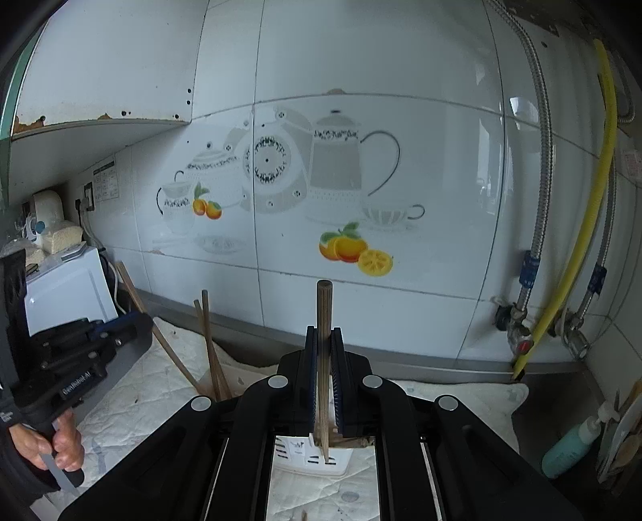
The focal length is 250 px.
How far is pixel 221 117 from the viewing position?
0.978 ft

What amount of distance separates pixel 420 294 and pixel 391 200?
13.3cm

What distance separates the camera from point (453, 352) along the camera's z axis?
33.6cm

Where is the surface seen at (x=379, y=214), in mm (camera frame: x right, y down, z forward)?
(73, -73, 296)

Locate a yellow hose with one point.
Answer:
(578, 241)

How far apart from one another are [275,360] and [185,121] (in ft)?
1.435

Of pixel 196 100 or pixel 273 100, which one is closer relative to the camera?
pixel 273 100

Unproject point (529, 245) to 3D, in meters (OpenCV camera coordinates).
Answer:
(0.282, -0.037, 0.243)

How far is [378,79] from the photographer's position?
226 mm

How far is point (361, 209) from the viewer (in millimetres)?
300

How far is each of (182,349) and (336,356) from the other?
0.505 m

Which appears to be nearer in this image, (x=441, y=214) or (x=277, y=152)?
(x=441, y=214)

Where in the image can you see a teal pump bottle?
(574, 445)

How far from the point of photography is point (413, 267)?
0.308 meters

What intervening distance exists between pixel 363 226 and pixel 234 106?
261mm

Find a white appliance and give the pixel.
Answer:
(64,293)

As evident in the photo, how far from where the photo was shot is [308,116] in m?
0.270

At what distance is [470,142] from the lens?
225mm

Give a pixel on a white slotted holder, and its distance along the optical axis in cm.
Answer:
(313,455), 23.5 cm

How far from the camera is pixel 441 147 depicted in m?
0.240

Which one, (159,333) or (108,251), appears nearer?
(159,333)
